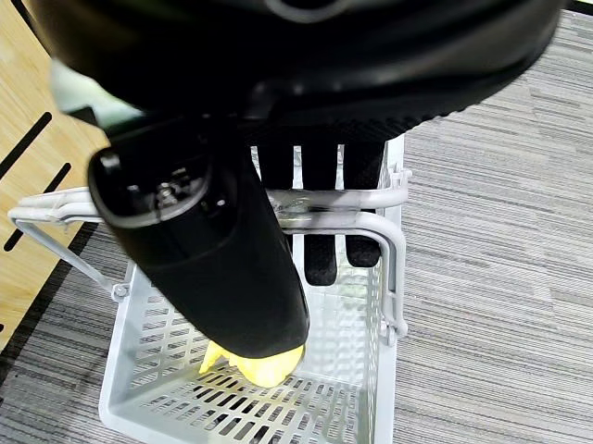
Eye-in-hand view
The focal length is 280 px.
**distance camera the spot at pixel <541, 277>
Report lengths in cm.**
approx. 69.0 centimetres

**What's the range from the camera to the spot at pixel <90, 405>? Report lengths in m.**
approx. 0.540 metres

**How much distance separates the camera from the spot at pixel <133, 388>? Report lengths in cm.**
approx. 29.4 centimetres

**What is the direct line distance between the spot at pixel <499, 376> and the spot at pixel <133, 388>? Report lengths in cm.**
approx. 67.4 centimetres

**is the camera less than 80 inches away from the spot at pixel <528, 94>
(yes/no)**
yes

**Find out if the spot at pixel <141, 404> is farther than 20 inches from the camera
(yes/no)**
no

